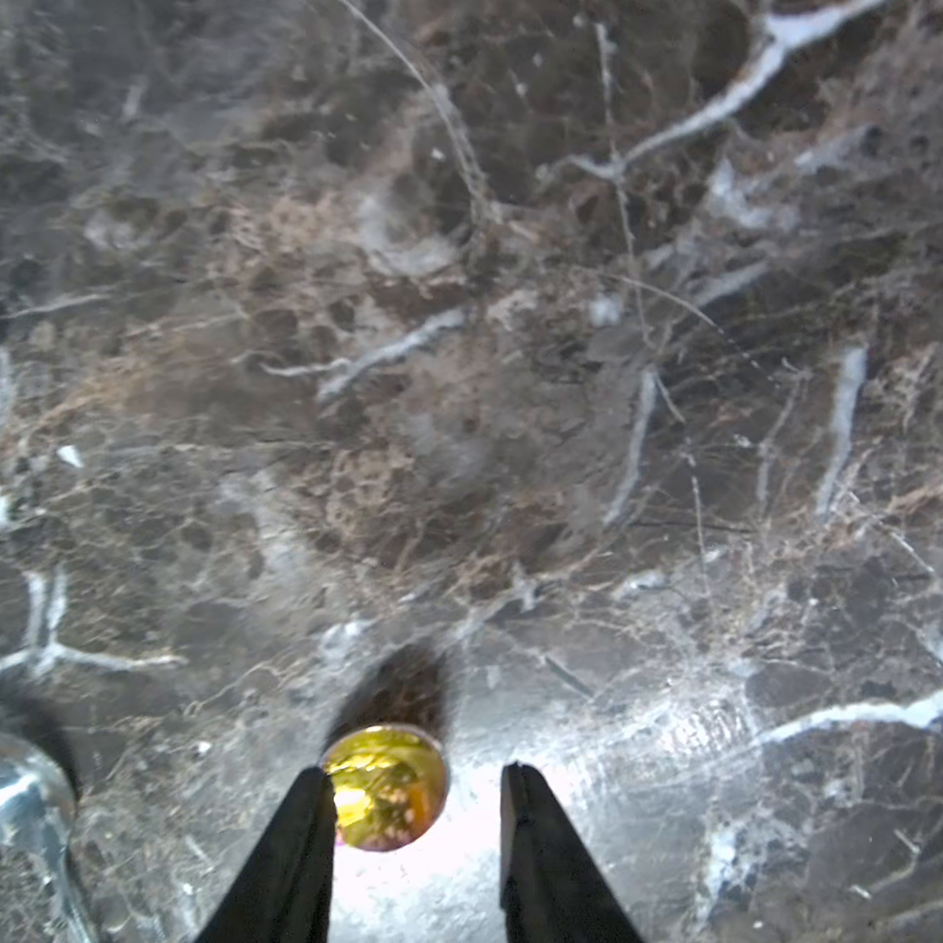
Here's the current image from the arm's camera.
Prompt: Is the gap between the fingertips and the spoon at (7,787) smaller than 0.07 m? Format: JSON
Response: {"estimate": false}

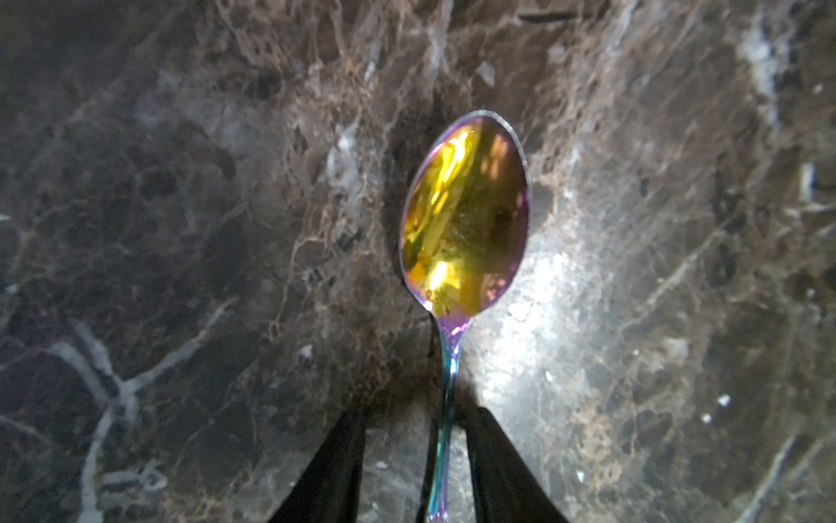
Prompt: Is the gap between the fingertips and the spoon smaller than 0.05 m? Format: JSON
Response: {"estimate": false}

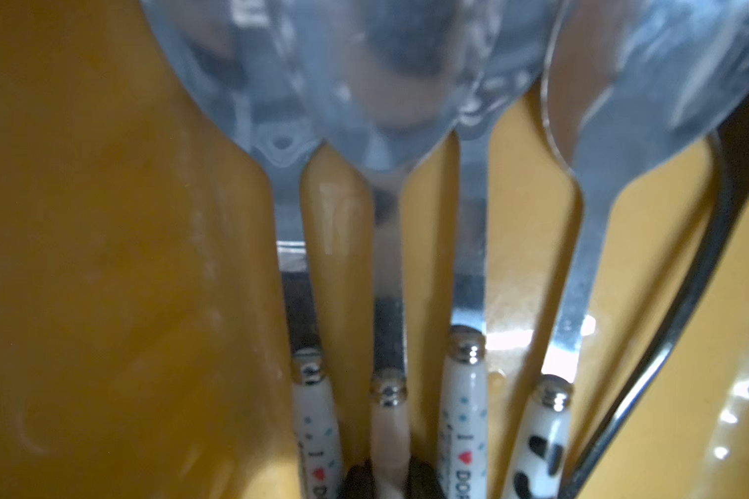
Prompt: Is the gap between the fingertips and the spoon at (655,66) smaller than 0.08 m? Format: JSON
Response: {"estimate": false}

